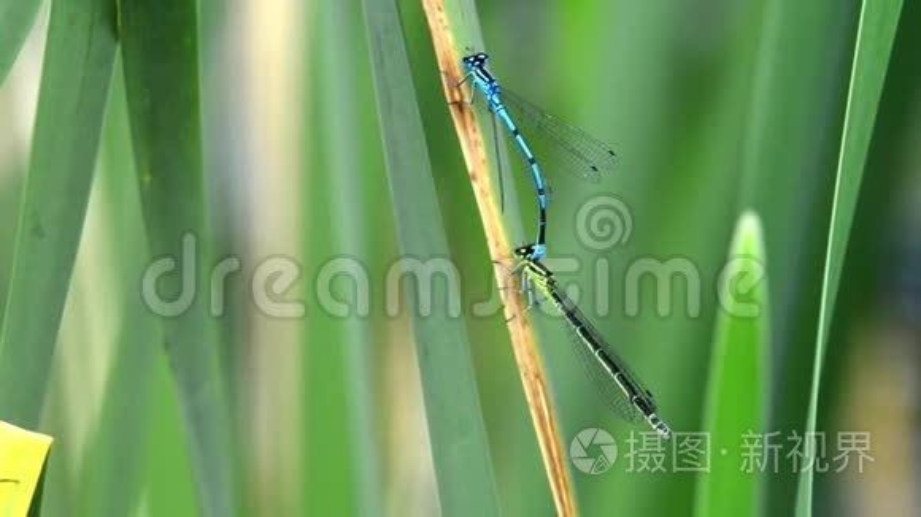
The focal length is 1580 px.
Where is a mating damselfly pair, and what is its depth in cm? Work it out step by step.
Location: (529, 256)
Endpoints: (481, 53), (631, 421)
Span in the image = √((631 − 481)² + (421 − 53)²) = 397 px
True span ≈ 6.0 cm
Depth = focal length × true span / span in the image = 1580 × 6.0 / 397 = 23.9 cm
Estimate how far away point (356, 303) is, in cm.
25.0
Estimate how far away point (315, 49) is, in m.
0.24
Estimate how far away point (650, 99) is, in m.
0.24
